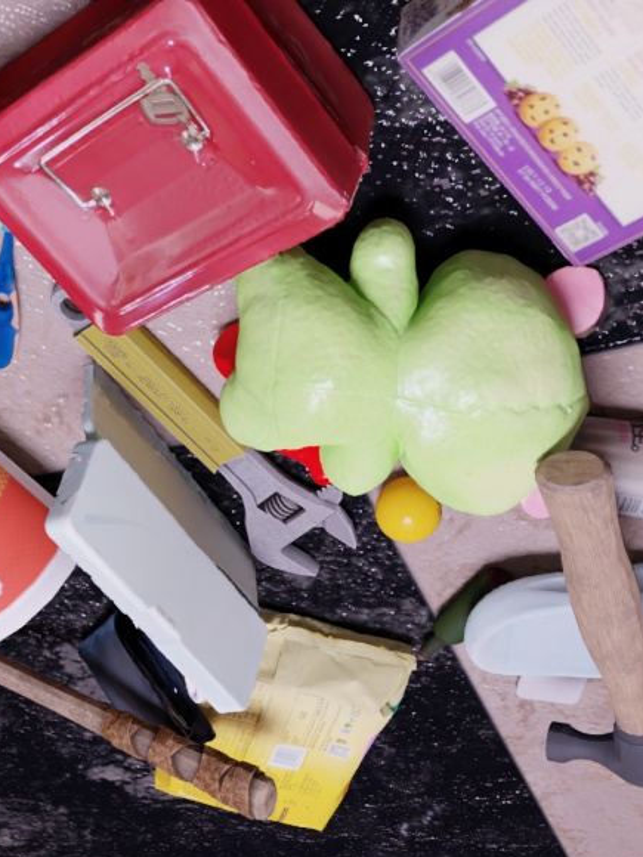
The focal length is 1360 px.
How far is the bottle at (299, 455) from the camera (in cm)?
77.4
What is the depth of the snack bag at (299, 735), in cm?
101.8
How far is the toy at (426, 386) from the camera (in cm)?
68.0
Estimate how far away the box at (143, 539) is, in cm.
80.5
